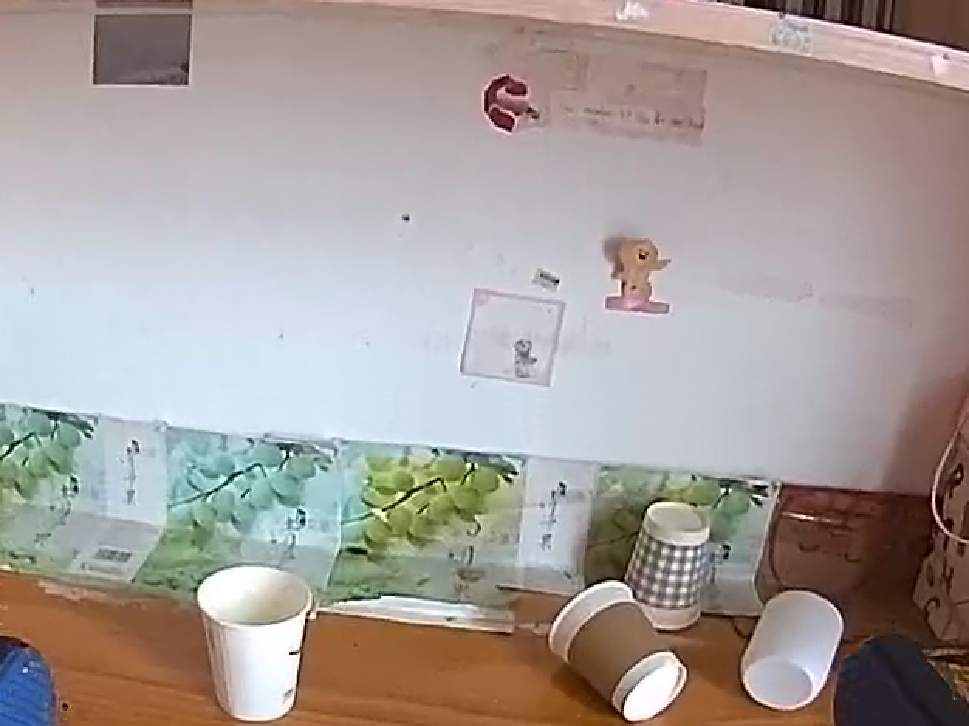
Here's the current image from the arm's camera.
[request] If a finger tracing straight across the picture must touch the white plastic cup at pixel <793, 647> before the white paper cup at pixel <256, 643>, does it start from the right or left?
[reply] right
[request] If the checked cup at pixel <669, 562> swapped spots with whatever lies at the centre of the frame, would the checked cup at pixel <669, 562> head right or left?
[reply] left
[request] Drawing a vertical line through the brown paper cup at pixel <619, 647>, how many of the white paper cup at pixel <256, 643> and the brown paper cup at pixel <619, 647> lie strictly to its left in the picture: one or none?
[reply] one
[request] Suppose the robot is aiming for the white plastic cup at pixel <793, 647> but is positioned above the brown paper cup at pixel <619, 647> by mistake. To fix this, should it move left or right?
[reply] right
